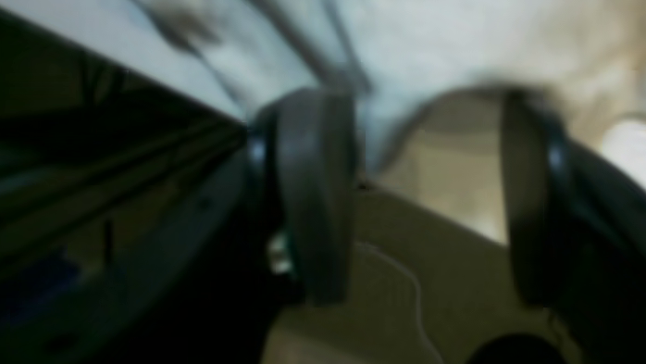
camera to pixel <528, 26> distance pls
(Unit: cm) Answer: It's about 12.7 centimeters away.
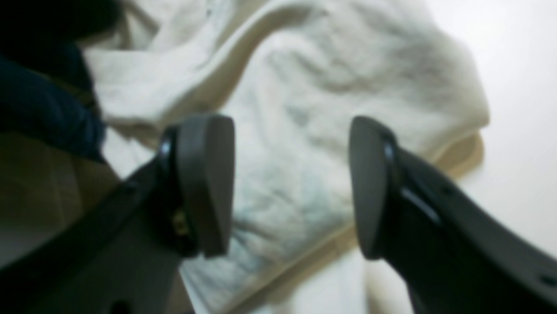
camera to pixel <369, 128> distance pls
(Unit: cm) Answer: It's about 9.5 centimeters away.
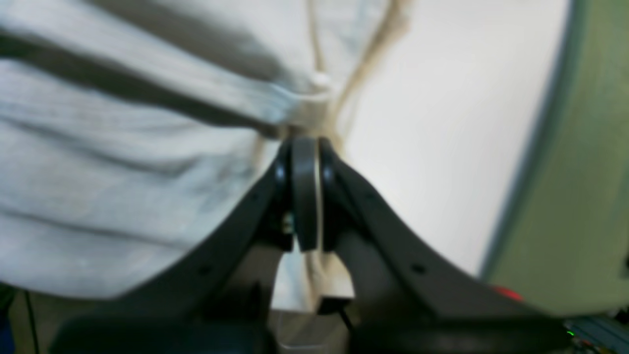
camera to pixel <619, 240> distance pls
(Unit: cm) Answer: It's about 26.2 centimeters away.
